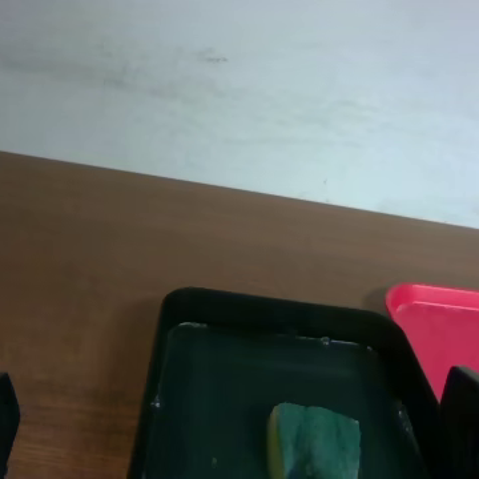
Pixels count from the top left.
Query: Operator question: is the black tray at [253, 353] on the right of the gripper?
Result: Yes
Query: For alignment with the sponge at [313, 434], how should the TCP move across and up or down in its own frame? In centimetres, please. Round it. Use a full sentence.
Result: To line the gripper up with the sponge at [313, 434] in its own frame, it should move 5 centimetres right and 14 centimetres down.
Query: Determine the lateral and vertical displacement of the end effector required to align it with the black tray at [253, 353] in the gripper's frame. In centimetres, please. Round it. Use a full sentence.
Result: The sideways and vertical offset from the gripper's axis to the black tray at [253, 353] is 2 centimetres right and 16 centimetres down.
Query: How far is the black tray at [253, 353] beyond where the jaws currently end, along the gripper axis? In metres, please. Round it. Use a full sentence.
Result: The approach-axis offset between the TCP and the black tray at [253, 353] is 0.20 metres.
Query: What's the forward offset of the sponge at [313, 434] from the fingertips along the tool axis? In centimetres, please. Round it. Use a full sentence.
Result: The sponge at [313, 434] lies ahead of the gripper tips, along the gripper axis, by 11 centimetres.
